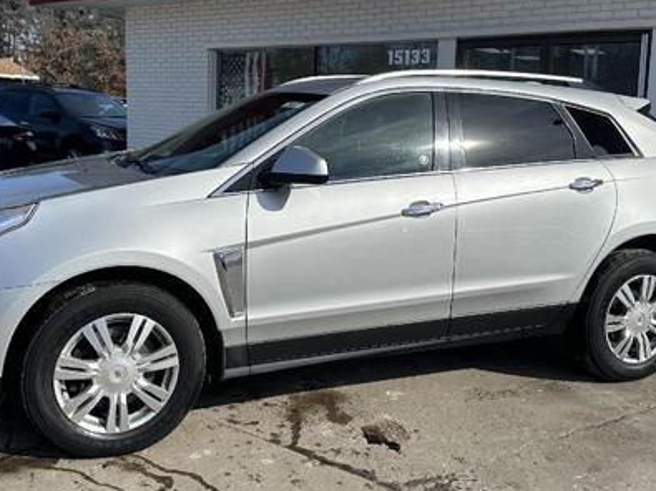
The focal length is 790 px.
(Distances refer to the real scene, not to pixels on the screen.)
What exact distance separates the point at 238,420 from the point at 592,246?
2165 millimetres

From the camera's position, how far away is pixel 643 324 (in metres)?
4.68

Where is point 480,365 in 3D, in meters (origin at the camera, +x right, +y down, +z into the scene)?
(0.94, 0.74, 4.95)

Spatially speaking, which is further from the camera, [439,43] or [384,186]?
[439,43]

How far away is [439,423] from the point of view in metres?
4.09

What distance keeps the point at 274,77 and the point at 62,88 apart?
5.38 m

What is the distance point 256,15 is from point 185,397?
7520 millimetres

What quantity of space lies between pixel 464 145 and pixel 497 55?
4630mm

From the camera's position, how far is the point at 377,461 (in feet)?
12.0

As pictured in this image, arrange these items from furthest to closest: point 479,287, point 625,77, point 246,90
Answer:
point 246,90
point 625,77
point 479,287

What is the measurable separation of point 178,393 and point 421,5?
253 inches

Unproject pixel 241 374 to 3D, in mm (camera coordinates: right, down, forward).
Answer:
(-417, 617, 3819)

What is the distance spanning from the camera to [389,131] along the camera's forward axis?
405 cm

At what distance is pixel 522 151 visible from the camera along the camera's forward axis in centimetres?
436

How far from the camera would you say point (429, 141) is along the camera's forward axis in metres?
4.13

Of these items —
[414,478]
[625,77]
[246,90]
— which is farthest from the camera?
[246,90]

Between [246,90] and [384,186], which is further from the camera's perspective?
[246,90]

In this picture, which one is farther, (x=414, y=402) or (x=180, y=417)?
(x=414, y=402)

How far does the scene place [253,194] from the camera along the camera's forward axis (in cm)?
367

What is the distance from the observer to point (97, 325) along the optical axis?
344 centimetres

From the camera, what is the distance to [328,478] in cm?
348

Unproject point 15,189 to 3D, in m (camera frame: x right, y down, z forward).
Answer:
(-1.50, -0.27, 3.70)

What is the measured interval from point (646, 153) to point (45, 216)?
135 inches
